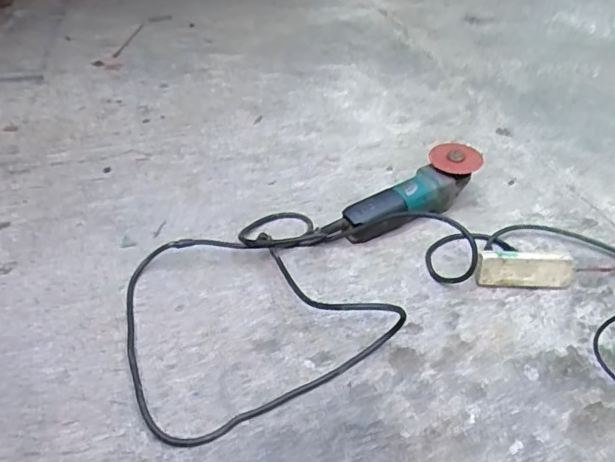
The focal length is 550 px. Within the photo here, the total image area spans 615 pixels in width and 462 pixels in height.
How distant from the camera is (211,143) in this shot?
3.706ft

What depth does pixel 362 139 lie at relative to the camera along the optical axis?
1.208m

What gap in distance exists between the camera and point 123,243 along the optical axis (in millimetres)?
892

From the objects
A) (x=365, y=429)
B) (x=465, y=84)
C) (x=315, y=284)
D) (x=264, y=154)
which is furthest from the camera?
(x=465, y=84)

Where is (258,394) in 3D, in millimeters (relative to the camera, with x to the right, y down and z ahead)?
(-60, 199, 671)

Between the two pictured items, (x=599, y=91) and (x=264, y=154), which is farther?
(x=599, y=91)

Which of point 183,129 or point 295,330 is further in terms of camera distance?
point 183,129

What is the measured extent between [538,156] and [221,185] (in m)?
0.682

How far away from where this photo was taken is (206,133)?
115.4cm

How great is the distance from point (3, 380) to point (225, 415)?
0.935ft

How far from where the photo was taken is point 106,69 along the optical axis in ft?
4.531

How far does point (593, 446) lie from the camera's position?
63.8cm

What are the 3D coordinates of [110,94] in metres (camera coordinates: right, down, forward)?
(-0.457, -0.317, 1.281)

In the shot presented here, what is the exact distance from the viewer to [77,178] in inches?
40.15

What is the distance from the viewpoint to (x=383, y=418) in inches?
25.81

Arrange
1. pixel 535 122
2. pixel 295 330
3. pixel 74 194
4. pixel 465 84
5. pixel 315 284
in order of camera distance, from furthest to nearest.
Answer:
pixel 465 84 → pixel 535 122 → pixel 74 194 → pixel 315 284 → pixel 295 330

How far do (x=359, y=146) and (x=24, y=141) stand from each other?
0.686m

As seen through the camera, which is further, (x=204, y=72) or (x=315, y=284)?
(x=204, y=72)

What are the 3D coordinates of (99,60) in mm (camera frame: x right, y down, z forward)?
(-526, -430, 1398)

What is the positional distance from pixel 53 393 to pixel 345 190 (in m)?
0.592

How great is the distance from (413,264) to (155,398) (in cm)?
44.0

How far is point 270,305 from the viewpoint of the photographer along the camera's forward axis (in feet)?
2.603

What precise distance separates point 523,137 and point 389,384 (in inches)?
31.18
